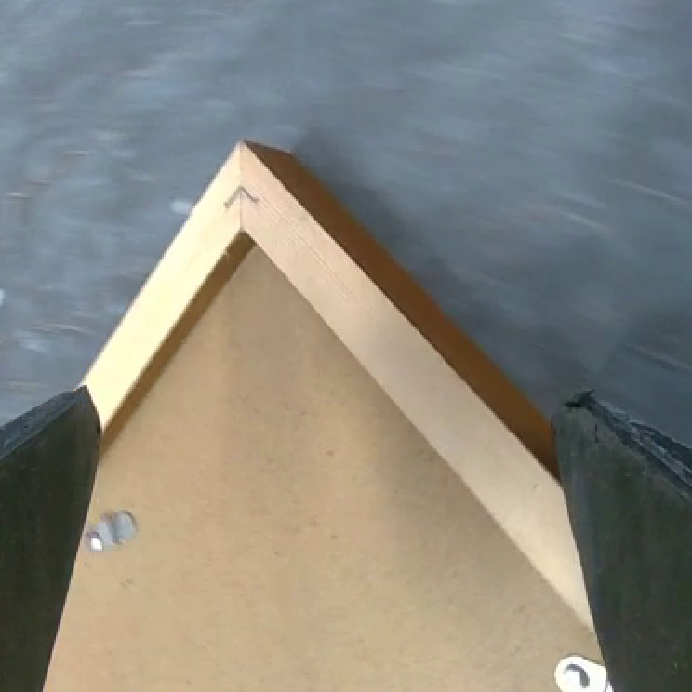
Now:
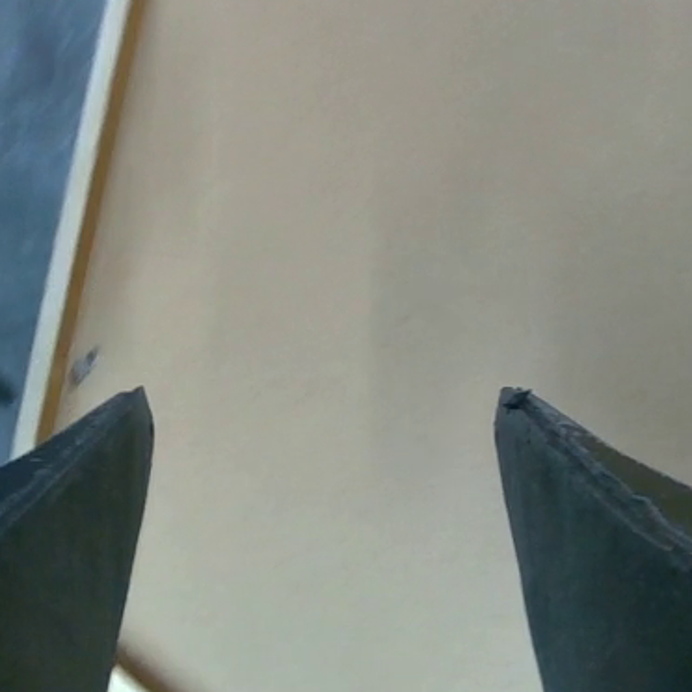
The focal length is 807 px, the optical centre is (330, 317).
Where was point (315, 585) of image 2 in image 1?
out of view
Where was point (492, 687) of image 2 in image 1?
out of view
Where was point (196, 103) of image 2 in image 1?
out of view
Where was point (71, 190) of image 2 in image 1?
out of view
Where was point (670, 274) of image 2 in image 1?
out of view
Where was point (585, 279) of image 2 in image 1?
out of view
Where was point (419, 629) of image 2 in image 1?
out of view
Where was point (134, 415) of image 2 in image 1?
on the gripper
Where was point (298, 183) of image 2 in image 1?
out of view
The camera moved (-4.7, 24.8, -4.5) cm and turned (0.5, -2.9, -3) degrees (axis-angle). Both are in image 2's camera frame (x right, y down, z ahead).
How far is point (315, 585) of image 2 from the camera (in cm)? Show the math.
In image 1: out of view, so can't triangulate
Depth by eye ≈ 26.8 cm
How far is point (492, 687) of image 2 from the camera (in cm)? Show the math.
In image 1: out of view, so can't triangulate
Depth by eye ≈ 22.7 cm
